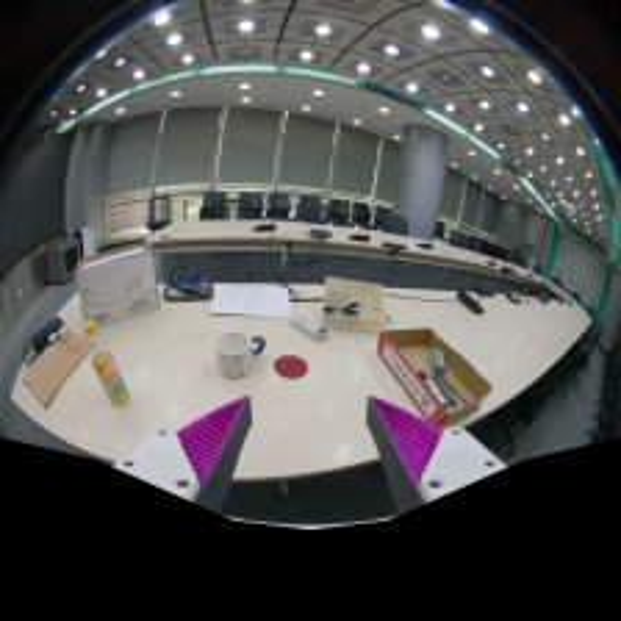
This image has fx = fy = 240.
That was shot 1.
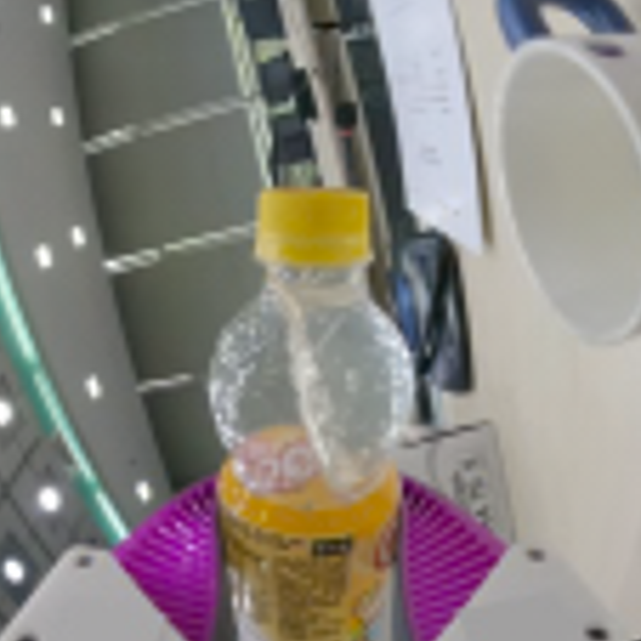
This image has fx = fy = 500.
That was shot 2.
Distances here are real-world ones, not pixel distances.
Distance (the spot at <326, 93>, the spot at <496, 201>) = 1.30 m
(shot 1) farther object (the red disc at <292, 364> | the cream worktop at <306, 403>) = The red disc
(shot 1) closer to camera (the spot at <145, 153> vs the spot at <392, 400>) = The spot at <392, 400>
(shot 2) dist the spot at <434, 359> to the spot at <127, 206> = 4.99 m
